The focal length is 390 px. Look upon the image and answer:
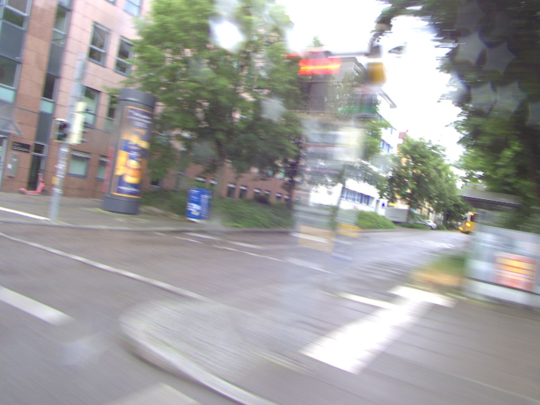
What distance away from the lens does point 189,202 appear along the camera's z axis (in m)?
17.7

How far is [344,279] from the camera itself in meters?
8.15

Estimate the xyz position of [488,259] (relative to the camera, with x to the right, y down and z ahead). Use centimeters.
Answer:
(438, 110, 735)

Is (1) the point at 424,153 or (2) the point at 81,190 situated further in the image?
(1) the point at 424,153

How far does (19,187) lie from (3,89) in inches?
170

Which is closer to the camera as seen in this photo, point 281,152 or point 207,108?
point 207,108

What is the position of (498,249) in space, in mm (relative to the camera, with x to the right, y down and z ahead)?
(4557, 908, 7282)

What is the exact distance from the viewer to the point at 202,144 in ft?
62.2

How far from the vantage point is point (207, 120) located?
61.5 ft

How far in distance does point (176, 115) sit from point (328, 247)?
8701mm

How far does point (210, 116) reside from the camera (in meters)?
19.4

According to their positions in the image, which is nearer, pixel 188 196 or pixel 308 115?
pixel 308 115

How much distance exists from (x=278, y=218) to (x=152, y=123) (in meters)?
7.32

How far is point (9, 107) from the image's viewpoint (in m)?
19.2

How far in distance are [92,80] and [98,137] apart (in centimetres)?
288

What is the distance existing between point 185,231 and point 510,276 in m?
9.92

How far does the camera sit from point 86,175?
22545mm

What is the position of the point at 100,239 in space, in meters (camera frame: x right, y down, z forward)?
(-3.93, 0.85, 9.58)

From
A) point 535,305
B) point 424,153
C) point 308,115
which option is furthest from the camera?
point 424,153

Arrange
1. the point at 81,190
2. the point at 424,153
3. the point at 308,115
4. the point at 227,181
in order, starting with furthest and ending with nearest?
the point at 424,153, the point at 227,181, the point at 81,190, the point at 308,115

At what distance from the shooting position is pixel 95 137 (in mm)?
22438

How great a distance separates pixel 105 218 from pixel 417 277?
34.9 ft

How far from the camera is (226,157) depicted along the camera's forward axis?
753 inches
